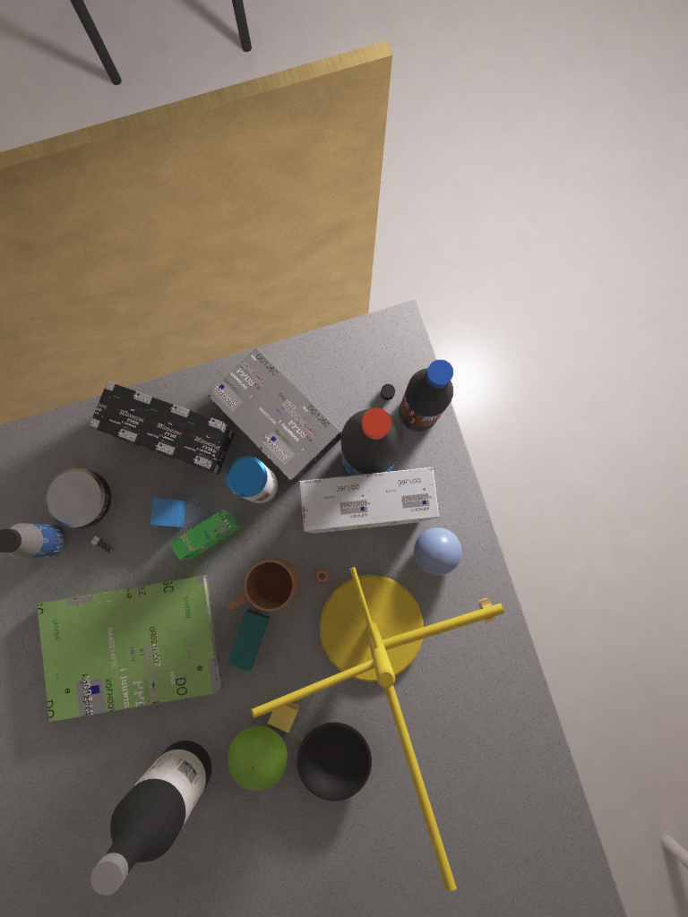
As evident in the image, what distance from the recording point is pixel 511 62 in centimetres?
185.3

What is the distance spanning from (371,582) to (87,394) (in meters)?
0.993

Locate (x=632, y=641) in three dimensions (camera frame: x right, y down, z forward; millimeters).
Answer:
(727, 461, 1649)

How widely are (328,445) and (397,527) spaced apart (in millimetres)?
159

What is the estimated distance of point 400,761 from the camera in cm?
91.8

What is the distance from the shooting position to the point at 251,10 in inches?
73.90

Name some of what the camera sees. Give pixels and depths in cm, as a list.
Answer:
- box (204, 535): 88.6 cm

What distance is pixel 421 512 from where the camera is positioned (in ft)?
2.491

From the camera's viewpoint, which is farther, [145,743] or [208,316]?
[208,316]

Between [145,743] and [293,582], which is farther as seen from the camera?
[145,743]

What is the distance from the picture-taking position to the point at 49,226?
2.933 feet

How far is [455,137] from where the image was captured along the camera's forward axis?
1824 millimetres

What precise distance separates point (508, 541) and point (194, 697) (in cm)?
99.2

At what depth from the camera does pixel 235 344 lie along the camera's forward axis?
1571 millimetres

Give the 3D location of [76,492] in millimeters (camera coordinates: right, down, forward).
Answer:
(-381, 48, 933)

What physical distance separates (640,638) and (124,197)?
1.525m

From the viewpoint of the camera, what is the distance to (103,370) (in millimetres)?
1472

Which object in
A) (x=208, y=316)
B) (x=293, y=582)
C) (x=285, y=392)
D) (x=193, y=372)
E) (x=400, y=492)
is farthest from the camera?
(x=208, y=316)
